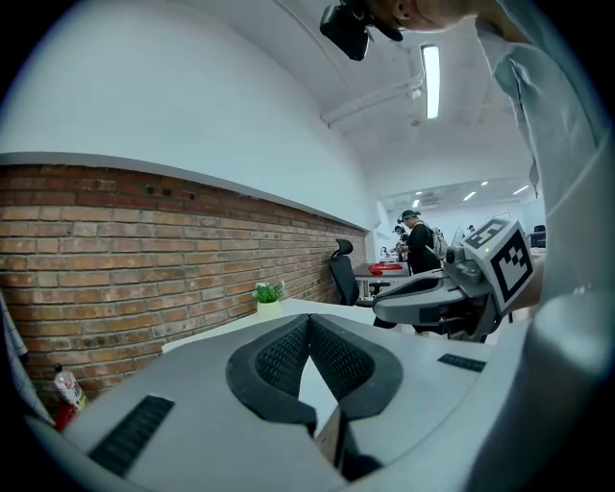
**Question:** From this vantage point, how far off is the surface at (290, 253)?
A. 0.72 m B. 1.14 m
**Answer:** B.

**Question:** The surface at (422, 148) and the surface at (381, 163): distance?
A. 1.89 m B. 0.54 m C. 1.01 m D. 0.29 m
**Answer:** C.

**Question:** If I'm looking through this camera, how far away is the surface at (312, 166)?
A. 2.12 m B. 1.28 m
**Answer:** B.

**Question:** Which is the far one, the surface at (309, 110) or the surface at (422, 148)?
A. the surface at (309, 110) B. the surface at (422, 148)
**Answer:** B.

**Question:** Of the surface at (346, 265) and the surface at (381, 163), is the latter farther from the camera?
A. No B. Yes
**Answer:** B.

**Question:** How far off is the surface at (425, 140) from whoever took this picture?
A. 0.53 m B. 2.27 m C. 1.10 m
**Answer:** B.

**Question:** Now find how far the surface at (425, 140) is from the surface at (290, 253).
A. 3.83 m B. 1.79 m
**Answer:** A.

